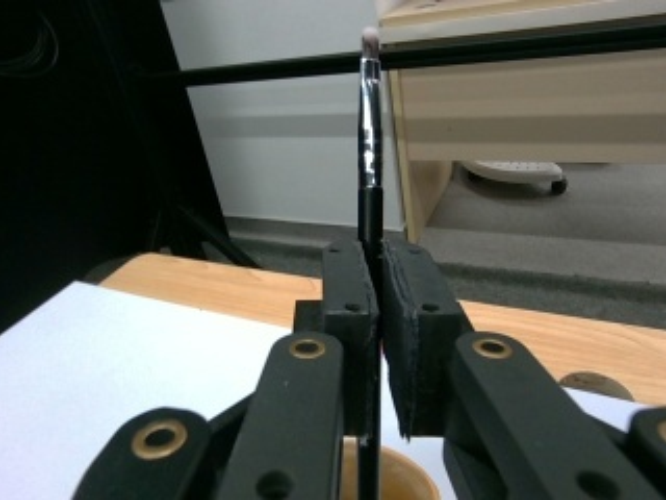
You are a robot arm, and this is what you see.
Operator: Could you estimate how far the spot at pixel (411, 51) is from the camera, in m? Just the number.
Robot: 0.954
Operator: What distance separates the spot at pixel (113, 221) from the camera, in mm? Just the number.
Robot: 1481
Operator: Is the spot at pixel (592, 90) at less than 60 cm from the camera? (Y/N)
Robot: N.
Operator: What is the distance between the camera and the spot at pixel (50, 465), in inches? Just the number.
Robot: 12.7
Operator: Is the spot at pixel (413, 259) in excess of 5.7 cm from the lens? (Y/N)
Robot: Y.
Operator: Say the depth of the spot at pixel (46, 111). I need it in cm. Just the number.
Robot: 126.2
